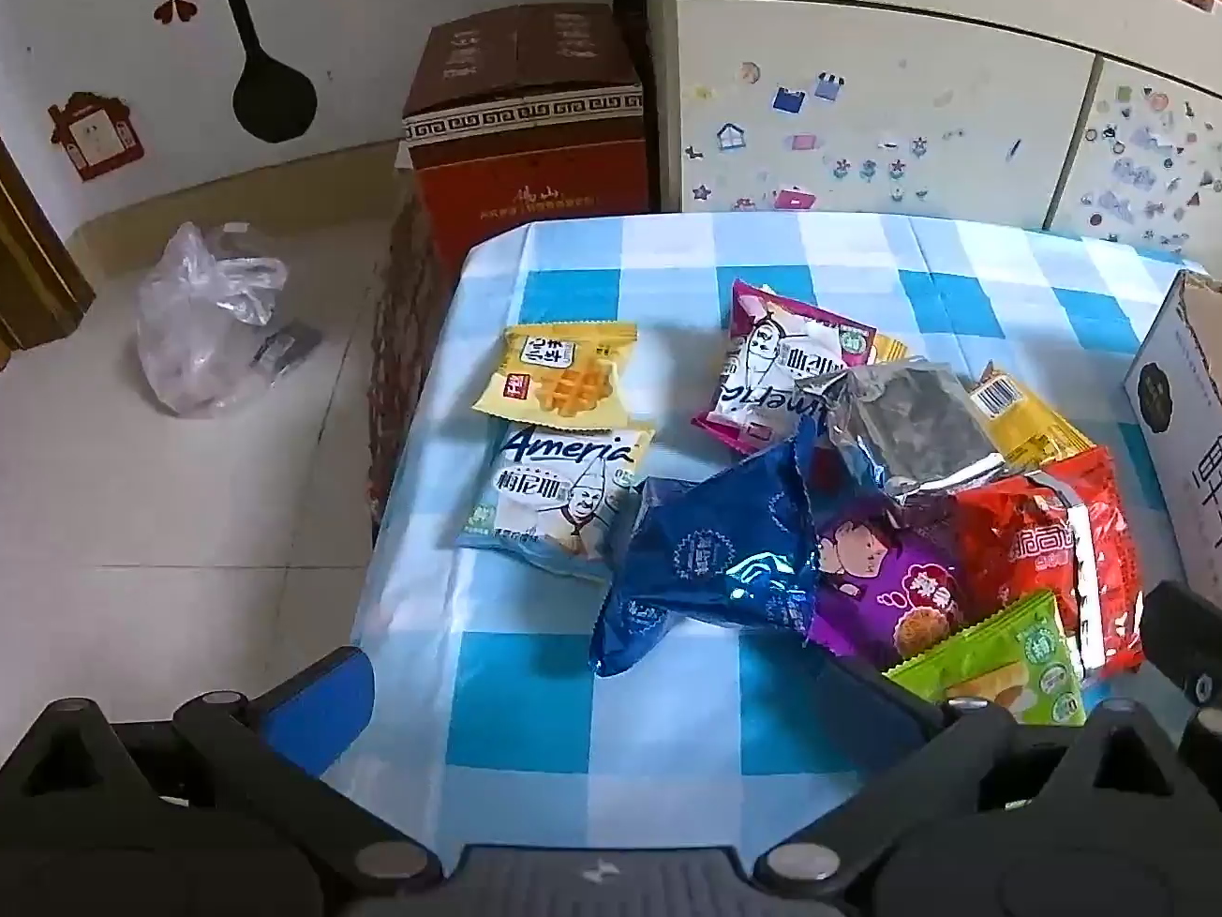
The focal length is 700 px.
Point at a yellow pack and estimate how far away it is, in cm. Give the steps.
Pixel: (559, 369)
Edge pixels: (496, 367), (619, 378)
Apparent span = √((619 - 496)² + (378 - 367)²) = 123 px
True span ≈ 5.7 cm
Distance from the camera = focal length · true span / apparent span = 700 · 5.7 / 123 = 32.4 cm
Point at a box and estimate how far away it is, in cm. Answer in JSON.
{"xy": [528, 103], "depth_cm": 51.3}
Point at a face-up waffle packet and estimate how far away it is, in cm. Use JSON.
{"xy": [783, 340], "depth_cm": 29.7}
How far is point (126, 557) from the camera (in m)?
0.640
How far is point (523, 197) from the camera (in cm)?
58.7
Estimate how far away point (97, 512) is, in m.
0.679
